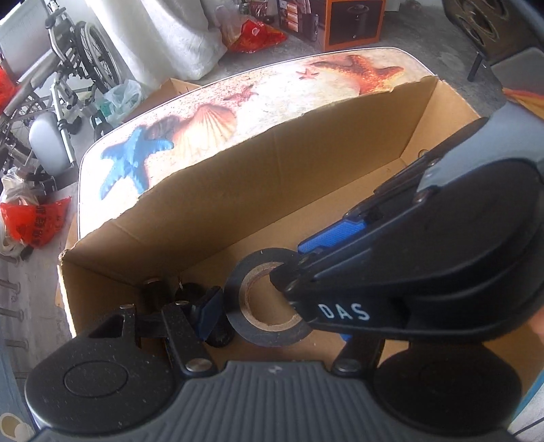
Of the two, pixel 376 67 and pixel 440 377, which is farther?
pixel 376 67

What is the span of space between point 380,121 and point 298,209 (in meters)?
0.110

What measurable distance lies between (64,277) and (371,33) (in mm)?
1599

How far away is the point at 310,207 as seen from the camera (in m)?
0.240

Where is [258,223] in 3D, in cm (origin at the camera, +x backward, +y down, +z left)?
(-22.1, -0.8, 1.4)

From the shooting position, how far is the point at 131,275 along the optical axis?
0.607 ft

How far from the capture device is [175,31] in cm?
70.6

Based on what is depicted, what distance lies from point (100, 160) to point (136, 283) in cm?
21.5

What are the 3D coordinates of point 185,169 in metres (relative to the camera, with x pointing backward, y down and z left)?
(-0.132, -0.035, 0.049)

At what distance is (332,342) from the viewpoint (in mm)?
199

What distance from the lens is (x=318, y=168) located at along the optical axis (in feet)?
0.640

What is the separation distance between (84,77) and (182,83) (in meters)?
0.474

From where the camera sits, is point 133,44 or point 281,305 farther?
point 133,44

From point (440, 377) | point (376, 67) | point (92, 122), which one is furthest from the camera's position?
point (92, 122)

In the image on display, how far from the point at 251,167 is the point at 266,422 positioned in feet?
0.461

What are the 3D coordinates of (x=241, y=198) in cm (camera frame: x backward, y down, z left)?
(-17.8, -2.4, 2.3)

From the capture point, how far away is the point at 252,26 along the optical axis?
93.1 cm

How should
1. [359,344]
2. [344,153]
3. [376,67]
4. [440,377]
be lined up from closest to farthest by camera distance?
[440,377] < [359,344] < [344,153] < [376,67]

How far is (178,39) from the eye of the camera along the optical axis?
748 millimetres

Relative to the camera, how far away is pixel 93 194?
269 millimetres

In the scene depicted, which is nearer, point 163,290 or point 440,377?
point 440,377

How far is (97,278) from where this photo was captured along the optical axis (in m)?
0.142

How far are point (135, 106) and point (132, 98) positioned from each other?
0.136 feet
